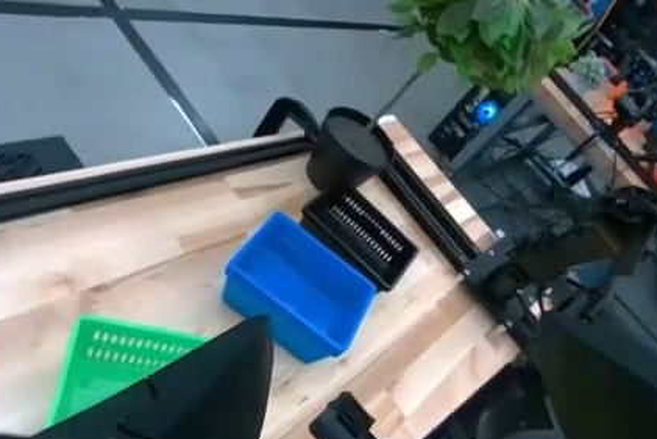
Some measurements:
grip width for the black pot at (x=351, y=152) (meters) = 0.10
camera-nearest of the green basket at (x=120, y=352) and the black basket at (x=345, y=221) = green basket
